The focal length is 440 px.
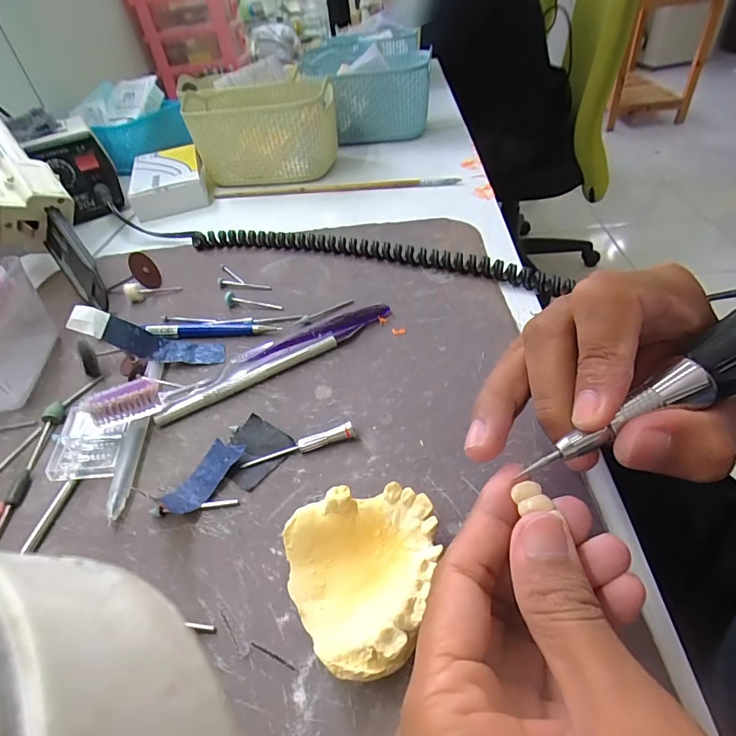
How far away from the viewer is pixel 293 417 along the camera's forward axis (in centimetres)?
24.5

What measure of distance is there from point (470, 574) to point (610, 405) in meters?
0.067

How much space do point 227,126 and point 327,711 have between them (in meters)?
0.515

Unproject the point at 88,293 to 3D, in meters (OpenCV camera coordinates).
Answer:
(-0.223, -0.059, 0.353)

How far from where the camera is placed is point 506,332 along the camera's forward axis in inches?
10.96

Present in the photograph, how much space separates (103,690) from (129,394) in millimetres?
232

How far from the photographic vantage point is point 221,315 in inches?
12.92

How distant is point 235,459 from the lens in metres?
0.223

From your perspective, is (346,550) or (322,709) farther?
(346,550)

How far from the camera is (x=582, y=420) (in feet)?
0.461

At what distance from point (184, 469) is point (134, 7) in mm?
945

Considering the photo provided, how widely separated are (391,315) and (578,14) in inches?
56.74

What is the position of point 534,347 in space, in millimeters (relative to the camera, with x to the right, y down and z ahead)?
(59, -7, 158)

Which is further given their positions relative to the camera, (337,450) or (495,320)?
(495,320)

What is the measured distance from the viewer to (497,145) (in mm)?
1303

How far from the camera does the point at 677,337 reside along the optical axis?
0.160 metres

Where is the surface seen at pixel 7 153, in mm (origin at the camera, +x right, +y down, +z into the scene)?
(-308, -183, 377)

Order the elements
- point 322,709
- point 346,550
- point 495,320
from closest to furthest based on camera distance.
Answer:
point 322,709, point 346,550, point 495,320

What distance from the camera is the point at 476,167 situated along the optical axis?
1.612 ft

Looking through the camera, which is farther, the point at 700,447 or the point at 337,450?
the point at 337,450

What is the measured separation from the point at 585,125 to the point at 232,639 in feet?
4.637

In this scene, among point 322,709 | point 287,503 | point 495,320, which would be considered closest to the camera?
point 322,709

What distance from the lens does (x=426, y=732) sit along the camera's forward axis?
0.100m
